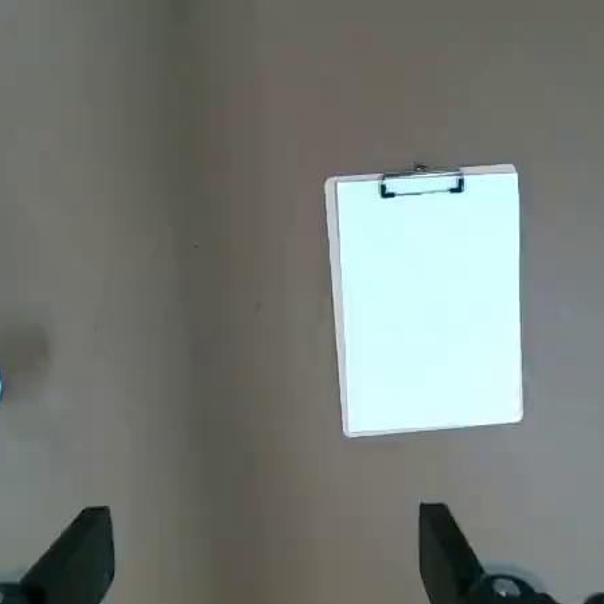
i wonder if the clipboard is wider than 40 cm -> No.
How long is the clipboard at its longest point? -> About 31.3 cm.
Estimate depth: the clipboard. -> About 60.7 cm.
